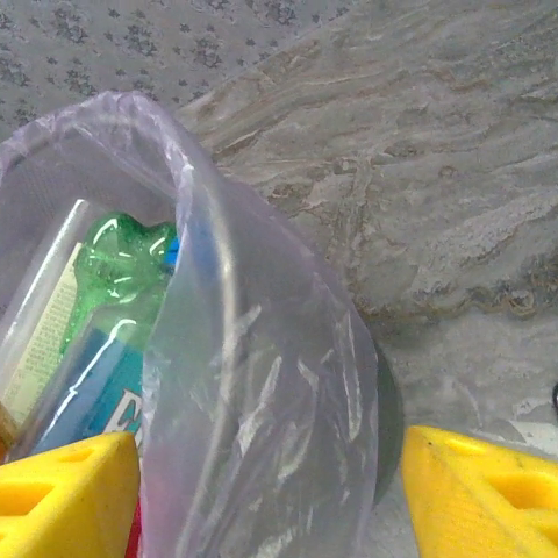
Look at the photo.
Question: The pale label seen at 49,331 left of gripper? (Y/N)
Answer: Y.

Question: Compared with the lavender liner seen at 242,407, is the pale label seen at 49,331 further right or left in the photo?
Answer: Left.

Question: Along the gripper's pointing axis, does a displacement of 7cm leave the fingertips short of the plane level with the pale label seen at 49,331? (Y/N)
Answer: Y.

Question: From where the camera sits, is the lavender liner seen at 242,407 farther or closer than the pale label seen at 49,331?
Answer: Closer.

